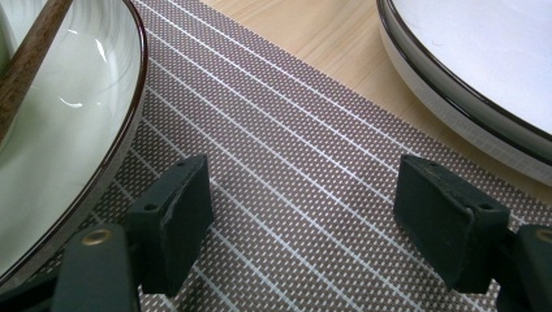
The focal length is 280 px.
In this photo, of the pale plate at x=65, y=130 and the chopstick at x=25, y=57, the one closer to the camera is the chopstick.
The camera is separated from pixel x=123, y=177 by 113 millimeters.
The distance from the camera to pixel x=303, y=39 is 155 millimeters.
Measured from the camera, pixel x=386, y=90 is 137 millimeters away.
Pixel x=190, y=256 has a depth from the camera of 75 millimeters.
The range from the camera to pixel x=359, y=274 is 95 millimeters.
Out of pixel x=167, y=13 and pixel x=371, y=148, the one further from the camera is pixel x=167, y=13.
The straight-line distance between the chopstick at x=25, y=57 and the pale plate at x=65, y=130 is 33 millimeters.
